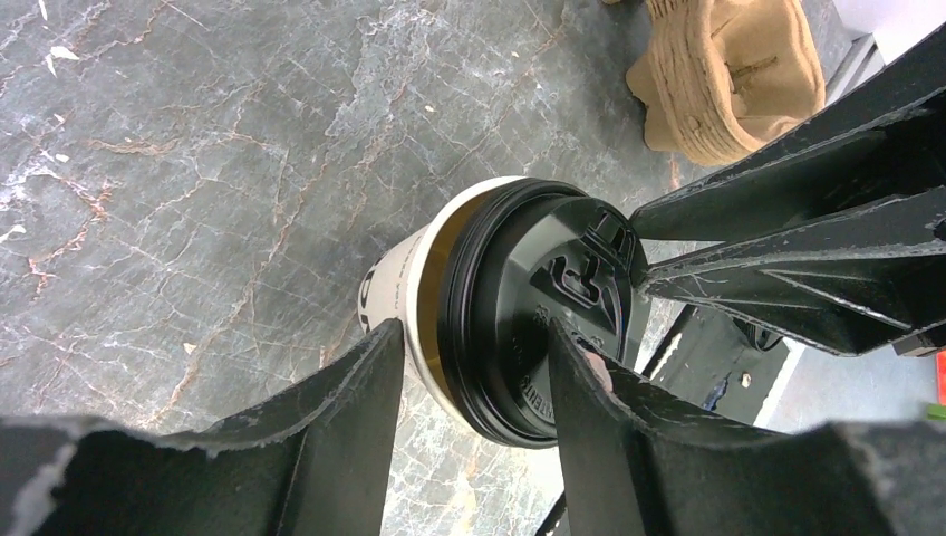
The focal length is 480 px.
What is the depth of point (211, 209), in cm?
21.4
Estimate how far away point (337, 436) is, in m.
0.076
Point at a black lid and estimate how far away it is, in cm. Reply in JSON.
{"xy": [547, 257], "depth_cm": 14.4}
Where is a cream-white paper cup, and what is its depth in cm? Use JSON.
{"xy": [398, 293], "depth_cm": 15.6}
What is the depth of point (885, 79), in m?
0.137
